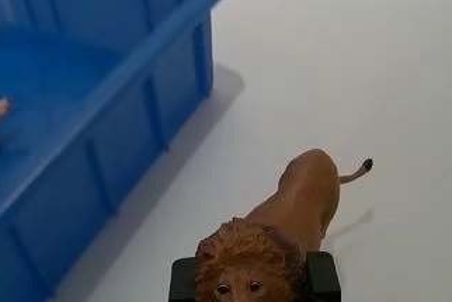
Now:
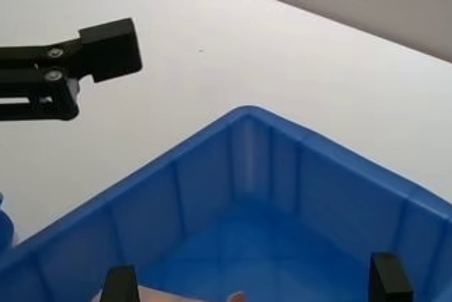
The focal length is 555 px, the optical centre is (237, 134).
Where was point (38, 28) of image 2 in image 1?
out of view
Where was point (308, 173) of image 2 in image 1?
out of view
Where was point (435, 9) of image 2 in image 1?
out of view
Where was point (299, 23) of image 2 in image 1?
out of view
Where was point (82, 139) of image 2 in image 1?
out of view
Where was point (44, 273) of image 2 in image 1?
out of view
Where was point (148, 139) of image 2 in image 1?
out of view
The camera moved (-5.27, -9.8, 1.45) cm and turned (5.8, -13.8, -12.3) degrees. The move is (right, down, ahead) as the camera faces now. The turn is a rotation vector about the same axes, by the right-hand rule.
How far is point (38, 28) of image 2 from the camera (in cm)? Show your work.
Match in image 1: out of view, so can't triangulate
Depth ≈ 59.6 cm
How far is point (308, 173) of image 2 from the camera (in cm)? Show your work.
Match in image 1: out of view, so can't triangulate
Depth ≈ 34.3 cm
